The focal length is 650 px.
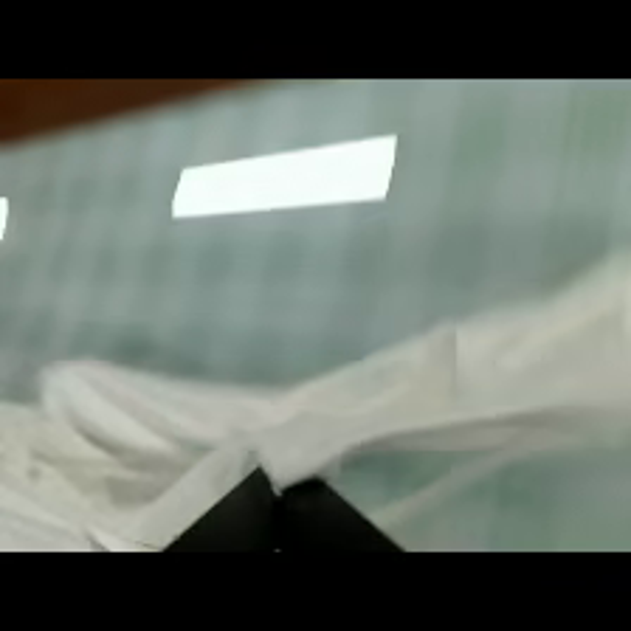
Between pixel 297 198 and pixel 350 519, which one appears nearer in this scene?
pixel 350 519

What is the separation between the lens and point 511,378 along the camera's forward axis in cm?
43.0

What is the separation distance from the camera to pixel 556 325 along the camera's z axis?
1.410ft

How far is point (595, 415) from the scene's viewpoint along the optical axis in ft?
1.310

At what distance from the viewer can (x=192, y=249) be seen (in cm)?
64.4

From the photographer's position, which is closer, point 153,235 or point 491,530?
point 491,530

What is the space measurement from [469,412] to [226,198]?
331mm

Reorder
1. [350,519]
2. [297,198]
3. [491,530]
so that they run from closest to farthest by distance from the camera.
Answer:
[350,519]
[491,530]
[297,198]

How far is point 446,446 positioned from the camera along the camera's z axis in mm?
441

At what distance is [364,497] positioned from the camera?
1.529 ft

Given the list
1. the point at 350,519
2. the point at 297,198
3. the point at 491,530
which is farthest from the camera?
the point at 297,198

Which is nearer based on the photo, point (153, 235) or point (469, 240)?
point (469, 240)

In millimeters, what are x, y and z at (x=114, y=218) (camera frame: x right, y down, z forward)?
(-180, -149, 728)

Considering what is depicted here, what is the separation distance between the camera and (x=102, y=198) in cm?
75.1

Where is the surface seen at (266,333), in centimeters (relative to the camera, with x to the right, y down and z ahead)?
(-0.7, -1.5, 56.1)

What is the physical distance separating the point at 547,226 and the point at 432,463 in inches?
7.13

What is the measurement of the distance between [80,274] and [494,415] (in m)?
0.493

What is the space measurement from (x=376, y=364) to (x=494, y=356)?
88mm

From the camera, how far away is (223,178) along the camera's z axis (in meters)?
0.644

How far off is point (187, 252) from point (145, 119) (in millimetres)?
204

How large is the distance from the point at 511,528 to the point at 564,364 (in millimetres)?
110

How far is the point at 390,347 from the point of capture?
0.493 m

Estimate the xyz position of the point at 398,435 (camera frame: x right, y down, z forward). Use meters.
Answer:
(0.088, 0.060, 0.457)
